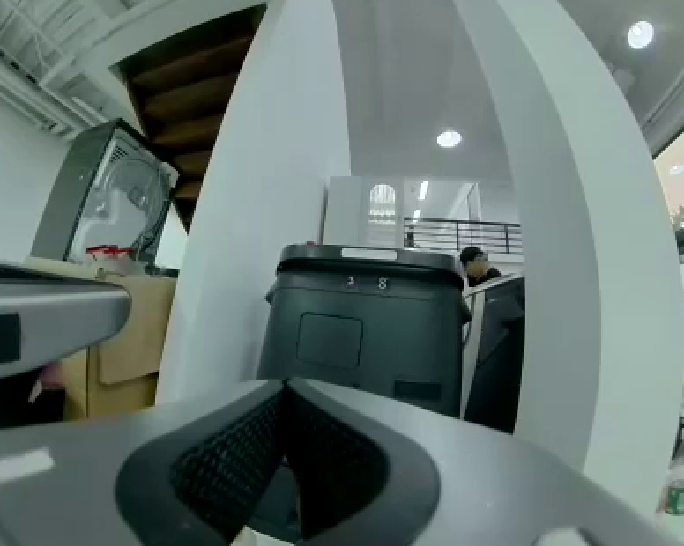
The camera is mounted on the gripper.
Operator: For this photo, is point (450, 106) or point (96, 270) closer to the camera?
Robot: point (96, 270)
Operator: Please tell me the depth of point (89, 88) as seen from the camera. No need to be exact.
Robot: approximately 1.4 metres
Operator: Taking depth into account, what's the distance between point (298, 127) and point (96, 270)? No need to be exact.
Robot: approximately 1.2 metres
Operator: Report the point-to-point distance between point (450, 106) and point (302, 222). No need to be exact.
Robot: approximately 4.7 metres
Operator: What's the range from the camera to point (154, 383)? No need to be exact.
Robot: approximately 0.6 metres
